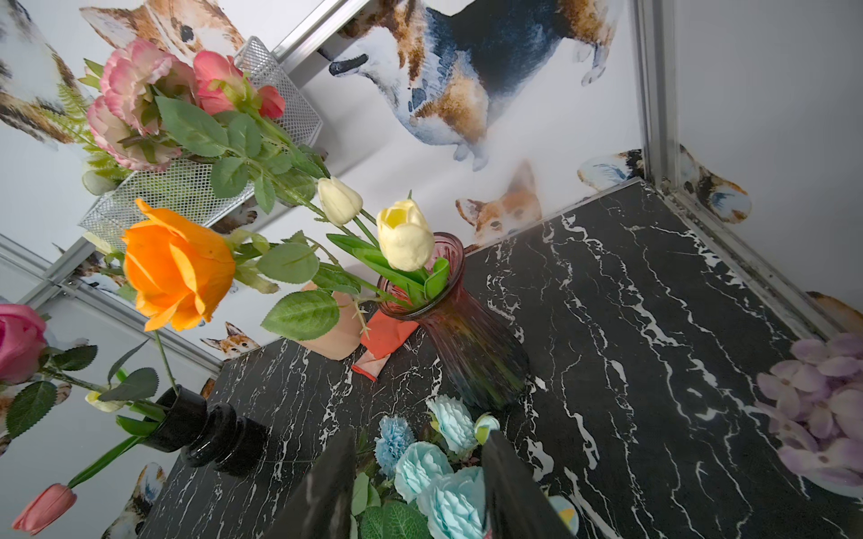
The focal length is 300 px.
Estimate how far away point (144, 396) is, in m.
0.290
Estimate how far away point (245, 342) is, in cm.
87.9
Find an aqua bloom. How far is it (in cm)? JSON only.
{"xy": [424, 465], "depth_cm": 32.6}
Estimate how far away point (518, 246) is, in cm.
55.0
